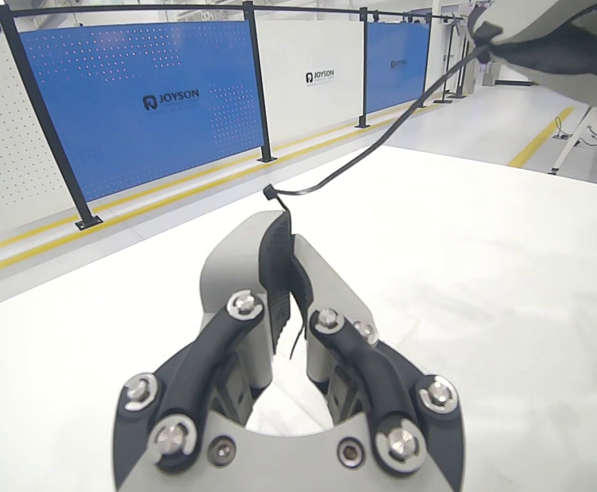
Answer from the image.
Give the depth of the spot at (x=346, y=375) relative to the camera. Answer in centimeters.
Answer: Approx. 8.1cm.
Let me know the depth of the spot at (x=8, y=416). Answer in centimeters.
Answer: Approx. 21.7cm.
Distance, the spot at (x=346, y=375) to the spot at (x=378, y=213), in centimeters?
Answer: Approx. 41.1cm.
From the camera's point of view, is the spot at (x=83, y=394) or the spot at (x=107, y=75) farther away?
Answer: The spot at (x=107, y=75).
From where this photo was taken, how far away is the spot at (x=470, y=430), in centimeters?
Answer: Approx. 21.0cm.
